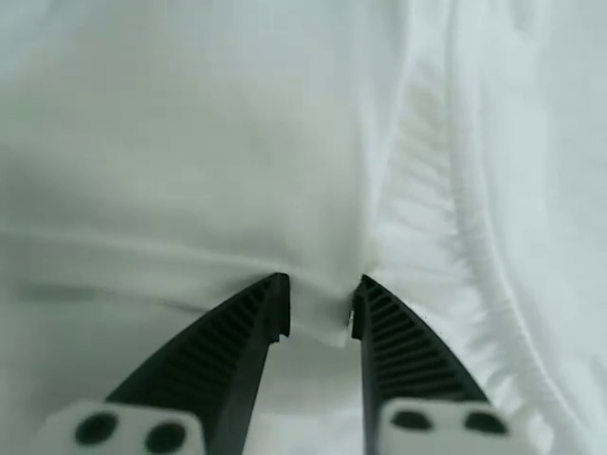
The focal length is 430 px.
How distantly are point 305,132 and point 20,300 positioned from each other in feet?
0.333

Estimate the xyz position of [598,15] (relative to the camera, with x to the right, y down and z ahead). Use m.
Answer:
(0.077, -0.053, 0.110)

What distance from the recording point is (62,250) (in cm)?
12.7

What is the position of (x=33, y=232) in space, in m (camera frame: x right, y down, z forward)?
(-0.077, 0.003, 0.126)

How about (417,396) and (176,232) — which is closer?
(417,396)

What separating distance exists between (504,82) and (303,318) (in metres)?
0.089

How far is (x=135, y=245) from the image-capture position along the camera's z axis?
127 mm

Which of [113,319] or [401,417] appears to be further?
[113,319]

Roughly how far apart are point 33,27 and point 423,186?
0.119 m

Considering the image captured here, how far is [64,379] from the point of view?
0.141 m

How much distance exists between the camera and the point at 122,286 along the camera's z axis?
5.17 inches

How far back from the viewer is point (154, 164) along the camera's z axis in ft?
0.413

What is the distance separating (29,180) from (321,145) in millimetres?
85

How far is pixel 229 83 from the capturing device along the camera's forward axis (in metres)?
0.120

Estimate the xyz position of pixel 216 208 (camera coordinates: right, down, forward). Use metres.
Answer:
(-0.025, -0.004, 0.130)

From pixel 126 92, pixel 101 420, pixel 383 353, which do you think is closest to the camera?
pixel 101 420

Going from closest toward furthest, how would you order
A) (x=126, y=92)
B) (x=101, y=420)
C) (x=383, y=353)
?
1. (x=101, y=420)
2. (x=383, y=353)
3. (x=126, y=92)

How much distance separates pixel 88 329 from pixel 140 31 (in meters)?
0.091

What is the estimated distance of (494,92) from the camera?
119mm

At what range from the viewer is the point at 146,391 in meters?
0.087

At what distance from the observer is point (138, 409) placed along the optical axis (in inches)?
3.11
